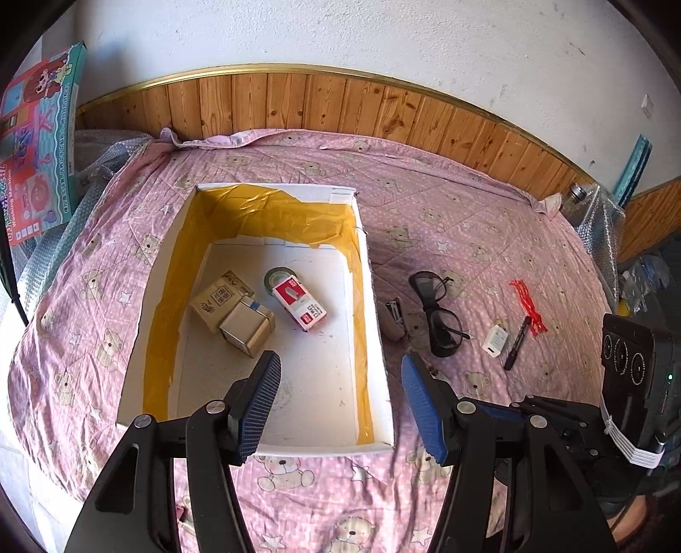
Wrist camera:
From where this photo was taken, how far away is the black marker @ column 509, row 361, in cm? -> ~35 cm
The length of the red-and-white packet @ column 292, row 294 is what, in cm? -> ~7 cm
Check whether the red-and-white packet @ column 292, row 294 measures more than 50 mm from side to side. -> no
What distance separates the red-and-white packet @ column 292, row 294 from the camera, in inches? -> ~13 in
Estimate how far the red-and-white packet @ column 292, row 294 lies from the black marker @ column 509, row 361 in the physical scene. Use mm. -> ~353 mm
